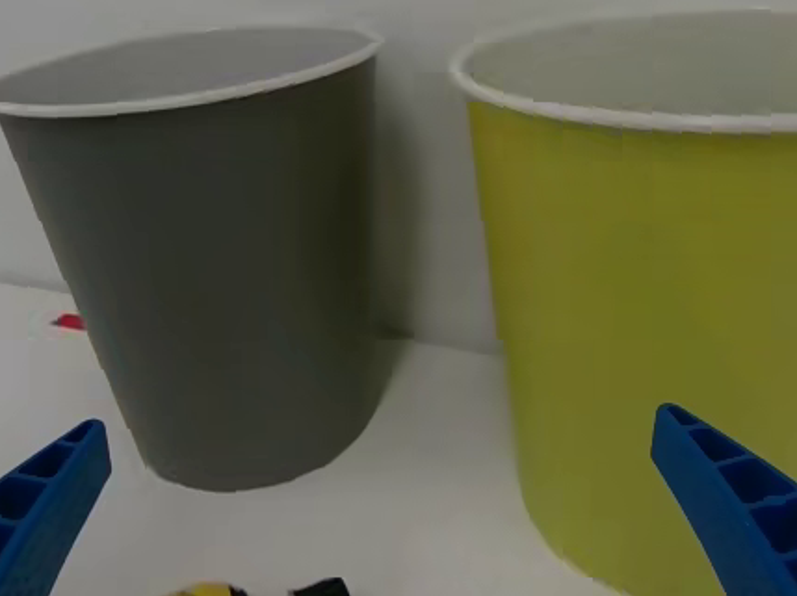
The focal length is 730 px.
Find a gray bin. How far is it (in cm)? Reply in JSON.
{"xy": [216, 234], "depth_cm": 33.4}
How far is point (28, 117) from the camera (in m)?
0.311
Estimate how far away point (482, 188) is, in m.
0.299
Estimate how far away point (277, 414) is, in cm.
39.4
